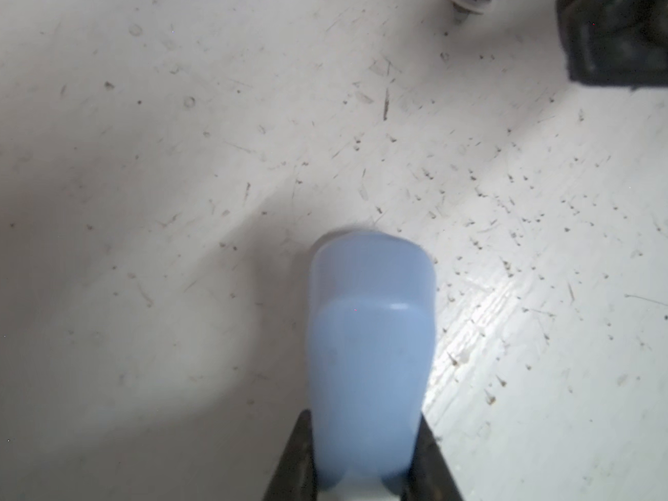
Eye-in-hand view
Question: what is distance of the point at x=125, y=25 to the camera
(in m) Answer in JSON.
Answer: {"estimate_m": 0.115}

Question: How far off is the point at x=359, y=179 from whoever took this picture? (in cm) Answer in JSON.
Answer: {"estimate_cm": 11.8}

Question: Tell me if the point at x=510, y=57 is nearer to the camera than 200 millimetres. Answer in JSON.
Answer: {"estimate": true}

